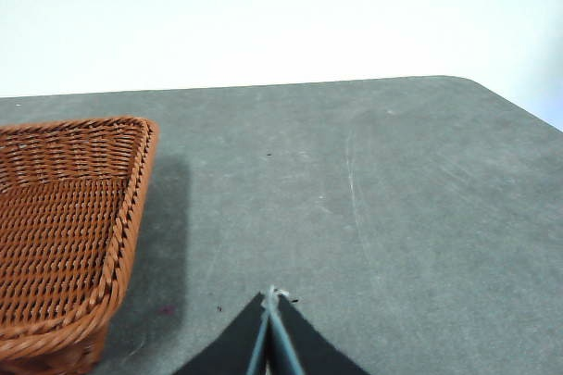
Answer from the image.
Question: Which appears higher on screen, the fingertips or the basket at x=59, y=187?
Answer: The basket at x=59, y=187

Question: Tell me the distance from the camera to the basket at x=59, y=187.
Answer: 412 mm

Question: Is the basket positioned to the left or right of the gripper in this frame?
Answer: Left

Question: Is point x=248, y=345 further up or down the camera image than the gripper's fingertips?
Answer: Down

